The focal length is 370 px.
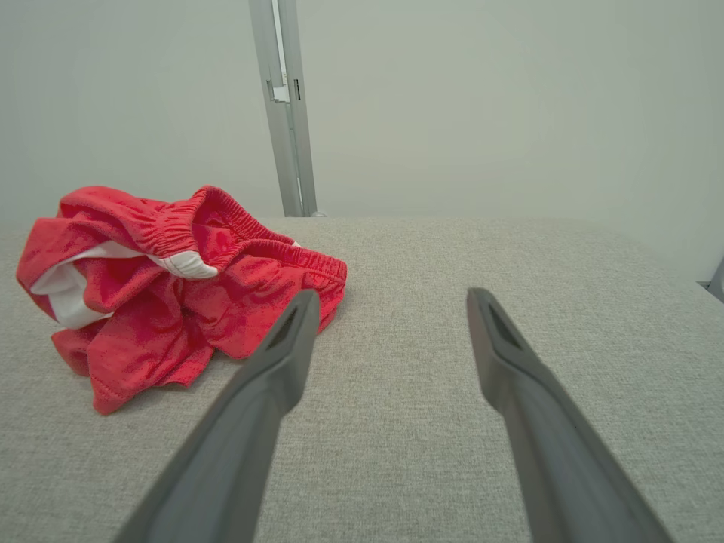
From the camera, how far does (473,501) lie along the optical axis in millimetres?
184

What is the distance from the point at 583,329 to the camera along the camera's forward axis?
0.28 meters

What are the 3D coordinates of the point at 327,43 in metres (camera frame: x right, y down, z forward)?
(-0.059, -0.399, 0.650)

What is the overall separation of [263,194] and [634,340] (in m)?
0.70

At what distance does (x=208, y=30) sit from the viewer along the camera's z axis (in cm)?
64.4

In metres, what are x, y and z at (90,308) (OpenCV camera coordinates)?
(-0.159, 0.022, 0.223)

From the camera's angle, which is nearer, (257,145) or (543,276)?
(543,276)

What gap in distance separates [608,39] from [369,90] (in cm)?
41.5

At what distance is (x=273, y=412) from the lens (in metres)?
0.08

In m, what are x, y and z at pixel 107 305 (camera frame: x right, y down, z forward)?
(-0.143, 0.019, 0.214)

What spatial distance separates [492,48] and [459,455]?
0.67 metres

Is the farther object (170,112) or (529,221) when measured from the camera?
(170,112)

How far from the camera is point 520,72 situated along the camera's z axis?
0.64 meters

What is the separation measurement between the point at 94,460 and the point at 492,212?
745mm

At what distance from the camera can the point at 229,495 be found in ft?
0.19

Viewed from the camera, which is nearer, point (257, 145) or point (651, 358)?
point (651, 358)

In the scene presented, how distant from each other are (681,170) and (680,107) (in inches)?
4.88

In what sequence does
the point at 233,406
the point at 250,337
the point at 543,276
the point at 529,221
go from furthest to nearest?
the point at 529,221 → the point at 543,276 → the point at 250,337 → the point at 233,406

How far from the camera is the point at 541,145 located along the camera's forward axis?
698 millimetres

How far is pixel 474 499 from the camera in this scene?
0.18 metres

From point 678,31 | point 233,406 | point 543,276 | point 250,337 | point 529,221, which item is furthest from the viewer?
point 678,31

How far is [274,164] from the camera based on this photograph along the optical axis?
0.76 meters

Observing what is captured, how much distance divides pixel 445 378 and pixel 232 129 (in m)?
0.67
